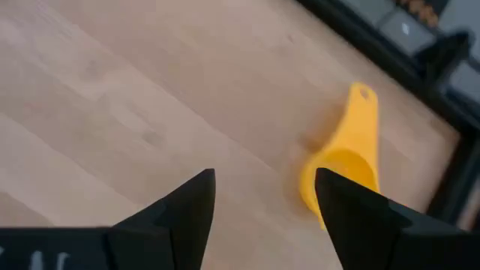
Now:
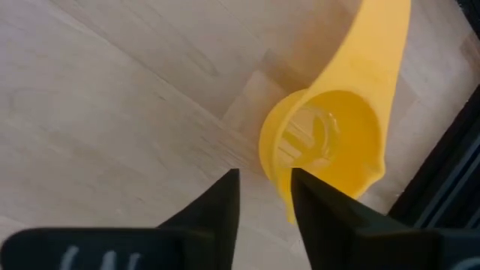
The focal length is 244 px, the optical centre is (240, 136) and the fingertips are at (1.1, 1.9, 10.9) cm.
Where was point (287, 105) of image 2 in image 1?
[312, 159]
